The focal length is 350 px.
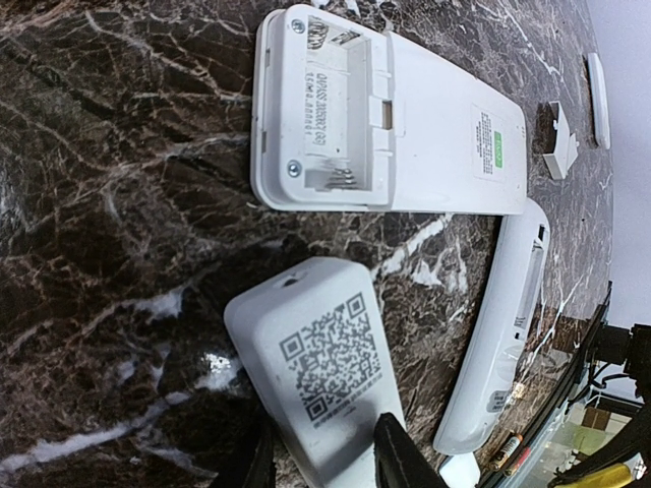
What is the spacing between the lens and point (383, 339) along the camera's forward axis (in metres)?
0.092

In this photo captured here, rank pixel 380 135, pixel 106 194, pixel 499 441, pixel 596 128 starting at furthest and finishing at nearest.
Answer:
pixel 596 128 > pixel 499 441 > pixel 380 135 > pixel 106 194

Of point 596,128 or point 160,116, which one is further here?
point 596,128

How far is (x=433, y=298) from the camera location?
13.7 cm

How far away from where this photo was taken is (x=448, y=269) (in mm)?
141

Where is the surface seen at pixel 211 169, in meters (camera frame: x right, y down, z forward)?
(-0.025, -0.018, 0.080)

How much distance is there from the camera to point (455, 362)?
156mm

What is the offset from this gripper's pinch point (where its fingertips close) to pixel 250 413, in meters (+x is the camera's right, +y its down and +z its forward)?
(-0.022, -0.005, 0.000)

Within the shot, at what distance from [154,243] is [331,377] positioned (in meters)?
0.053

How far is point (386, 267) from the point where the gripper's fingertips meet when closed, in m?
0.057

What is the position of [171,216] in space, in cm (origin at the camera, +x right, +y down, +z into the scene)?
(-3.3, -0.7, 7.6)

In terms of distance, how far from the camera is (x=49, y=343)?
2.37 inches

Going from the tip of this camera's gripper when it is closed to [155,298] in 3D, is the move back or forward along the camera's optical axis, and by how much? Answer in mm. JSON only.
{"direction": "back", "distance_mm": 18}

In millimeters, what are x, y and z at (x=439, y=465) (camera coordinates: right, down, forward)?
(71, 127, 166)

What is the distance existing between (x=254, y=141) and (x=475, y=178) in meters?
0.081

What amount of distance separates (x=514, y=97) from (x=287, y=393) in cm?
20.3

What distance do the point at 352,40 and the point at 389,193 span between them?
0.150 ft

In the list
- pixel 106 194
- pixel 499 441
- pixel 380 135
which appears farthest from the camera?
pixel 499 441

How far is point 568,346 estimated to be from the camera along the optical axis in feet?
1.067

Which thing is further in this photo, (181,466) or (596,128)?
(596,128)

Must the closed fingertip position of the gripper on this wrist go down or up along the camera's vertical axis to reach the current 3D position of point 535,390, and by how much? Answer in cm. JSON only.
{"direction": "down", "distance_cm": 8.1}

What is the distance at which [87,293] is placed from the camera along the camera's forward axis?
0.066 m

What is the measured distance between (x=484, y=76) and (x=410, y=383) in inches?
6.05

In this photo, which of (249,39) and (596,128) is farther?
(596,128)

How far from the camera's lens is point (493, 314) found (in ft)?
0.494

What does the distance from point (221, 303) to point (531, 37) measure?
279 mm

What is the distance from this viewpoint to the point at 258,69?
78 mm
